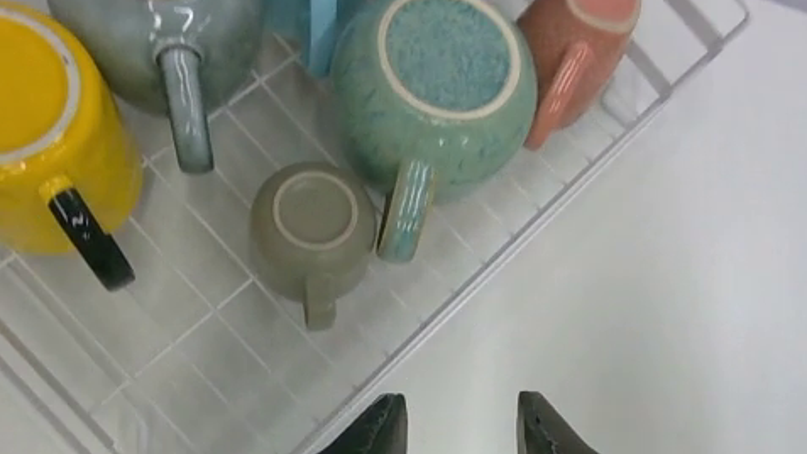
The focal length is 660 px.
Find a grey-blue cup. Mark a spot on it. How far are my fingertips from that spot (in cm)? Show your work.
Where the fingertips would meet: at (459, 410), depth ≈ 14.9 cm
Grey-blue cup: at (433, 78), depth ≈ 31.0 cm
Ahead = object depth - fingertip depth = 31.0 - 14.9 = 16.1 cm
Right of the fingertips ≈ -1.1 cm
Down from the fingertips ≈ -13.5 cm
Straight-line distance = √(ahead² + right² + down²) = √(16.1² + (-1.1)² + (-13.5)²) = 21.0 cm
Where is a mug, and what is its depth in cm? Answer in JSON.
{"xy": [16, 136], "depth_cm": 25.6}
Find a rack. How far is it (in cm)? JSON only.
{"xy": [188, 387], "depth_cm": 37.5}
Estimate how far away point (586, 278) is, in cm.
45.5
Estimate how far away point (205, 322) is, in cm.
38.2
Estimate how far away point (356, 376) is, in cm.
40.3
